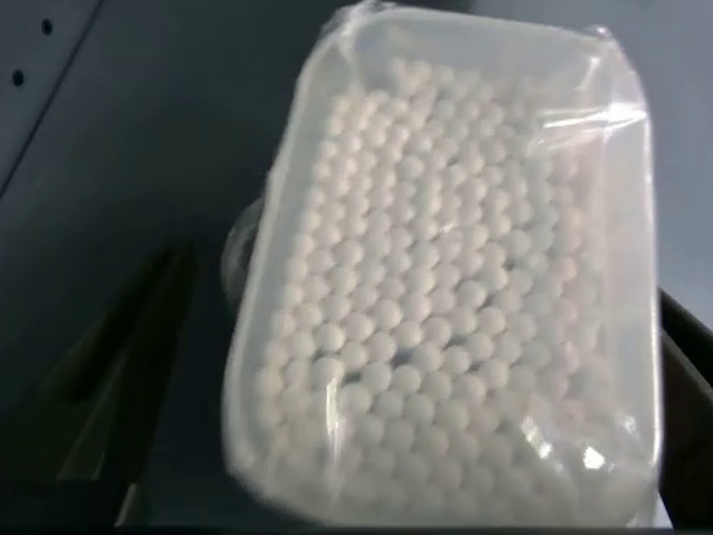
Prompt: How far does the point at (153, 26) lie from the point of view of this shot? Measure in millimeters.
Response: The camera's distance to the point at (153, 26) comes out to 219 millimetres.

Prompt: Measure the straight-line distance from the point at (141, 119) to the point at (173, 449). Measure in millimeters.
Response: The actual distance between the point at (141, 119) and the point at (173, 449) is close to 130 millimetres.

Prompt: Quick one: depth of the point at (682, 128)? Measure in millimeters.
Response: By my estimate, the point at (682, 128) is 182 millimetres from the camera.

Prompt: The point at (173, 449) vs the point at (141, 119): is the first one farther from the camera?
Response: No

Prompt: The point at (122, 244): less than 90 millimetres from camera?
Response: No

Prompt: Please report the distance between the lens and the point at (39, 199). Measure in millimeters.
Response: The distance between the lens and the point at (39, 199) is 186 millimetres.

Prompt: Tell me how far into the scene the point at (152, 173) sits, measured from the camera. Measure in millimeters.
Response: The z-distance from the camera to the point at (152, 173) is 188 millimetres.

